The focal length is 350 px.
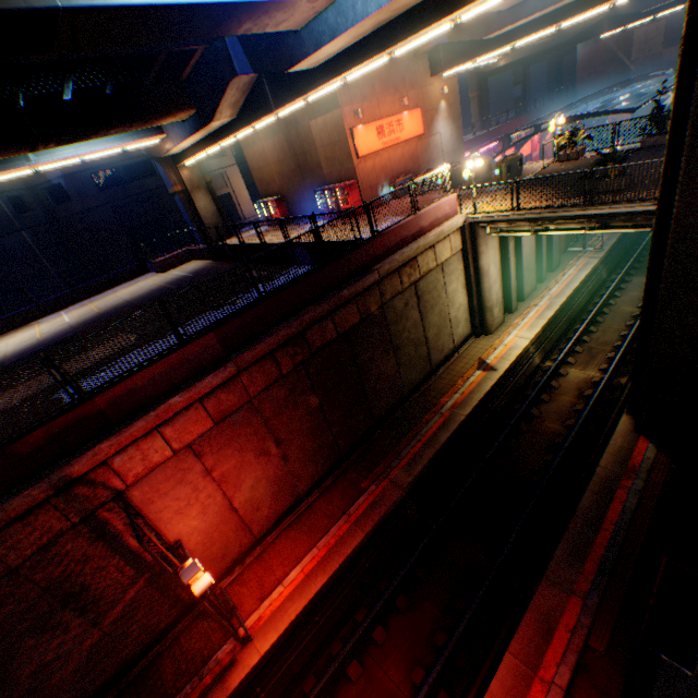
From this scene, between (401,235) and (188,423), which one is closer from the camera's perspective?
(188,423)

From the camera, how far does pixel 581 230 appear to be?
1441 centimetres

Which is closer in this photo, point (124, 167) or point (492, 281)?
point (492, 281)

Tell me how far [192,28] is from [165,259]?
18162 millimetres

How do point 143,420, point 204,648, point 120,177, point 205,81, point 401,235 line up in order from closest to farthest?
point 143,420, point 204,648, point 401,235, point 205,81, point 120,177

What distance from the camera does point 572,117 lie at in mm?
28141

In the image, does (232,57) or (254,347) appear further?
(232,57)

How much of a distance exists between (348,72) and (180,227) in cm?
3148

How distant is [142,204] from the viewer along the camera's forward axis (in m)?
35.4

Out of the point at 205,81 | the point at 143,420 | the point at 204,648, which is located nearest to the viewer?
the point at 143,420

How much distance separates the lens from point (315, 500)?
12625 mm

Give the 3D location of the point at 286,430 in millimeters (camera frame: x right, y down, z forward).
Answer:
(-2064, 2674, 11484)

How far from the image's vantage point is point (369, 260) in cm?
1264

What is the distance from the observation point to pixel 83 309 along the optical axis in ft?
72.5

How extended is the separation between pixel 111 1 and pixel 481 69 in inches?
2203

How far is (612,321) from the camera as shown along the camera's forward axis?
18328 mm

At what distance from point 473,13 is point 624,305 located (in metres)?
16.6

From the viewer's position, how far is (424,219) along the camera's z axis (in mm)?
14258

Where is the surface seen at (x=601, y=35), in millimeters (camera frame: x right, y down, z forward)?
(28327, -35179, 39156)

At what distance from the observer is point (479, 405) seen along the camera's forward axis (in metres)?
14.6

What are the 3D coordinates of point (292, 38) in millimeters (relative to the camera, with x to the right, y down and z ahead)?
(-1891, -10446, 11750)

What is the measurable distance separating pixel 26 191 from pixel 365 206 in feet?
117

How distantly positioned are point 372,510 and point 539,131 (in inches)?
1349
